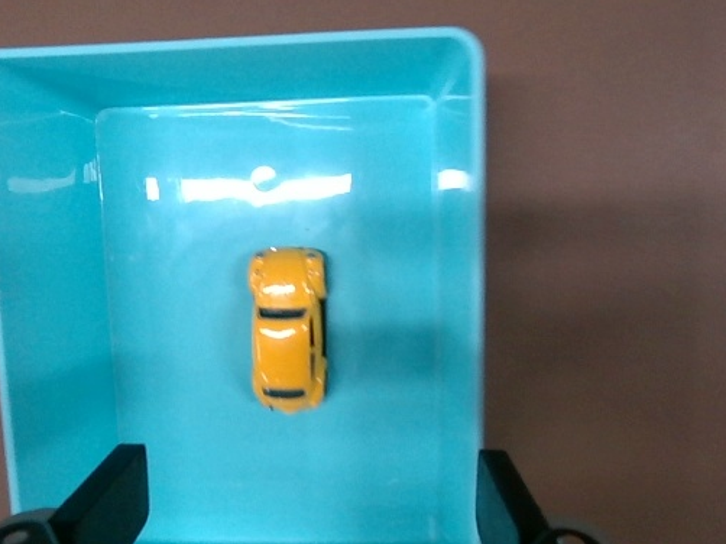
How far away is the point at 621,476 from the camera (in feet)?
1.223

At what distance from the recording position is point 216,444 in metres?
0.381

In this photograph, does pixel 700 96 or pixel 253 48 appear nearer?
pixel 253 48

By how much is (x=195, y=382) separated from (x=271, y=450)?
0.226 feet

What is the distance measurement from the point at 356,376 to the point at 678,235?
0.731 ft

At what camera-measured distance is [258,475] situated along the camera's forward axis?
0.382 metres

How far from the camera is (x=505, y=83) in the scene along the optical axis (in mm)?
345

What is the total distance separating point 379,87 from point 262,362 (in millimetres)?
178

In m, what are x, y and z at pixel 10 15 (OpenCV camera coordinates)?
(-0.224, -0.164, 0.347)

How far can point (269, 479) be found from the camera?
38.3 cm

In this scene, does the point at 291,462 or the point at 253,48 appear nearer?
the point at 253,48

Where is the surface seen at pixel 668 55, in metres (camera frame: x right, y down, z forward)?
(0.185, -0.131, 0.341)

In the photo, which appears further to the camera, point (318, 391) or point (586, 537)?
point (318, 391)

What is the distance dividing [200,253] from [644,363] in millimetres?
296

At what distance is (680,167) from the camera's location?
1.142ft

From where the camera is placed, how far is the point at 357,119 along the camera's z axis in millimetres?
350

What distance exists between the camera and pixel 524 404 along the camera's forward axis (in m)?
0.369

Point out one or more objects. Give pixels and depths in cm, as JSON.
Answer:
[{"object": "car", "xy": [285, 329], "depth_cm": 33.6}]
